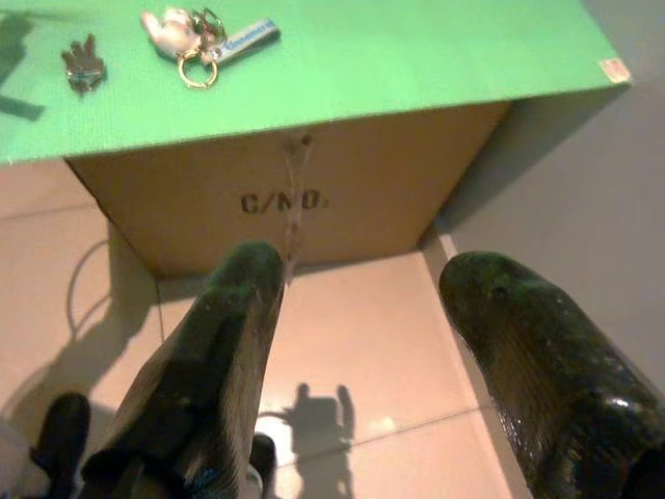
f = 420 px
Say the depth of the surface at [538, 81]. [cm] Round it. 34
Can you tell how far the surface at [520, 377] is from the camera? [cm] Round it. 7
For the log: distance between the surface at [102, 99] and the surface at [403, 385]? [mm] 599
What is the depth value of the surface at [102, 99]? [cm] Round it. 29
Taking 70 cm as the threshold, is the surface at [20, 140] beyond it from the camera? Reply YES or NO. NO
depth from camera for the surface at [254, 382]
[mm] 76
